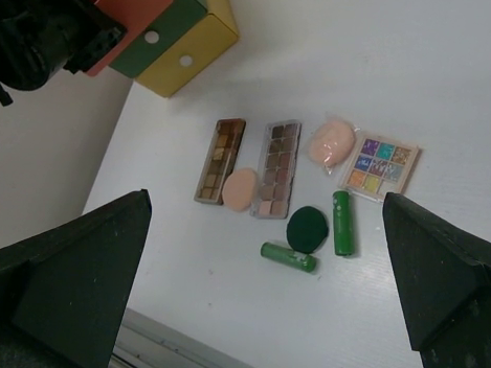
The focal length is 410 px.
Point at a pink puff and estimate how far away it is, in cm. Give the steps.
Position in the image: (331, 142)
Opposite edges: (317, 164), (346, 122)
Size in the image = √((346 − 317)² + (164 − 122)²) = 51 px
Physical size ≈ 6.0 cm
Depth = focal length × physical size / size in the image = 410 × 6.0 / 51 = 48.2 cm
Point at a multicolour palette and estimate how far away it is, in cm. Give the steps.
Position in the image: (380, 166)
Opposite edges: (368, 197), (387, 139)
Size in the image = √((387 − 368)² + (197 − 139)²) = 61 px
Physical size ≈ 6.7 cm
Depth = focal length × physical size / size in the image = 410 × 6.7 / 61 = 45.0 cm
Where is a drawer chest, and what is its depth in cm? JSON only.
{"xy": [179, 17], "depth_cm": 62.9}
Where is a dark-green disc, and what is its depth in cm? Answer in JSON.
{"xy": [307, 229], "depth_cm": 45.9}
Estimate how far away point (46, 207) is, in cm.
79.3
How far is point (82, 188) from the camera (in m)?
0.845
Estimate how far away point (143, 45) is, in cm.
65.2
